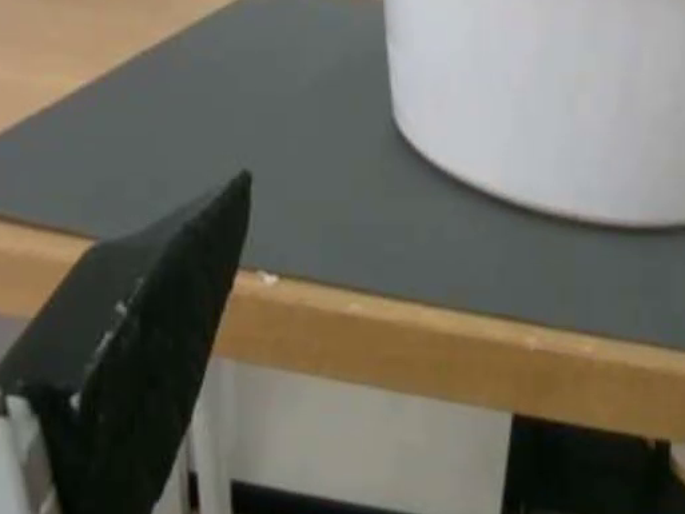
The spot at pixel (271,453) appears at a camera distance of 1191 mm.
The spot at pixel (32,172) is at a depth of 300 mm.
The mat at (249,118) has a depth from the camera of 359 mm.
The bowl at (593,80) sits 243 mm from the camera.
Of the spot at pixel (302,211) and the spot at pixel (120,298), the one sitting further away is the spot at pixel (302,211).
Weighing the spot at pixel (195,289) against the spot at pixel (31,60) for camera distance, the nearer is the spot at pixel (195,289).
